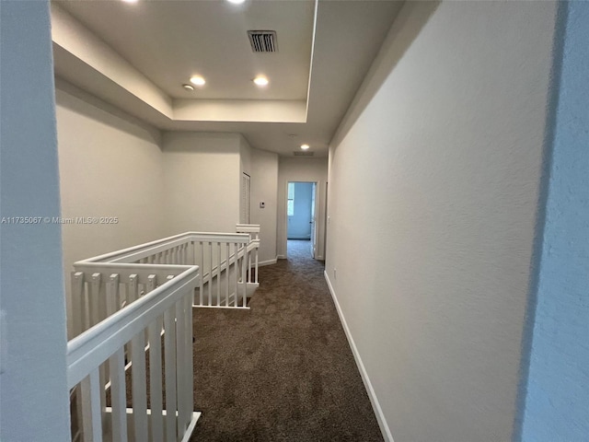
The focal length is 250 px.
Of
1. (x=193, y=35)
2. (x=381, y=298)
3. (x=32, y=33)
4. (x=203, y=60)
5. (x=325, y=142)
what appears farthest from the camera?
(x=325, y=142)

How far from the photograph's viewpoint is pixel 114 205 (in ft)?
9.18

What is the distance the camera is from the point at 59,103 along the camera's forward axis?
2145mm

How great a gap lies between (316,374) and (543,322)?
1.68 m

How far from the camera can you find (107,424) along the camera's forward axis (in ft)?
4.64

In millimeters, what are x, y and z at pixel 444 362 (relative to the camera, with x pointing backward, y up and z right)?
(-836, -479, 507)

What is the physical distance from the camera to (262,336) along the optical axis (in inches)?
93.4

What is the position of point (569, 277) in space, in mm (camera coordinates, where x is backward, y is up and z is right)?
(-520, -119, 578)

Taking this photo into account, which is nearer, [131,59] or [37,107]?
[37,107]

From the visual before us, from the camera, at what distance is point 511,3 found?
60cm

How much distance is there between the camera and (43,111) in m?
0.47

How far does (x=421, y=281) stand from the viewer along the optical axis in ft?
3.31

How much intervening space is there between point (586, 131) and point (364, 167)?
1.43 metres

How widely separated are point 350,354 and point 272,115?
289cm

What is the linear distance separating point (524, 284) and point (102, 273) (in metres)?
2.04

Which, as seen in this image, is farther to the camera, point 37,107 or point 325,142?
point 325,142

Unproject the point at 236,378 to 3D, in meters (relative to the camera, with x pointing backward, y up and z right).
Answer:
(-1.80, -1.15, -0.42)

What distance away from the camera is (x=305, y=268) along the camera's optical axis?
16.3 feet

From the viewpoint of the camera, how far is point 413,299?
3.51 feet

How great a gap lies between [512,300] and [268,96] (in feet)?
10.5

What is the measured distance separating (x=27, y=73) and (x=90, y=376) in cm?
82

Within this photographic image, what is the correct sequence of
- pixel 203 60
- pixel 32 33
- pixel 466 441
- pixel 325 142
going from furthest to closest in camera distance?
pixel 325 142 > pixel 203 60 > pixel 466 441 > pixel 32 33
